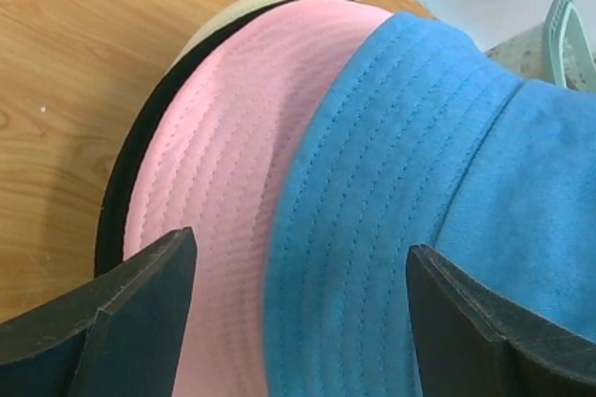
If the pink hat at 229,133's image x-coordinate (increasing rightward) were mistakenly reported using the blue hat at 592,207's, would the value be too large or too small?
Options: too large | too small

too large

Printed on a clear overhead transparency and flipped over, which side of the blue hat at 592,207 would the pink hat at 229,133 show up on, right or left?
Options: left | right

right

